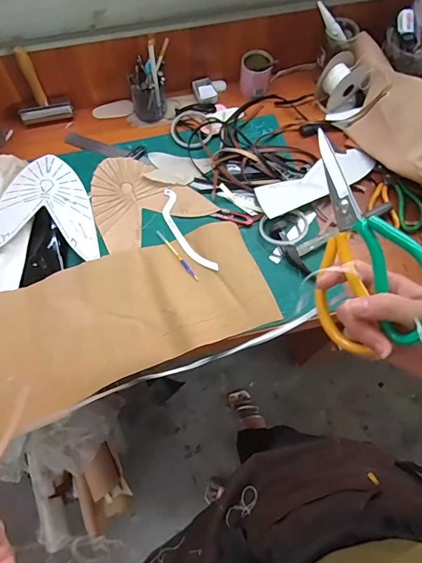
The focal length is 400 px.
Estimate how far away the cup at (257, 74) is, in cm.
85.4
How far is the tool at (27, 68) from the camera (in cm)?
78.6
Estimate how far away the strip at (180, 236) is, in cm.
75.3
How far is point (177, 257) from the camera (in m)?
0.73
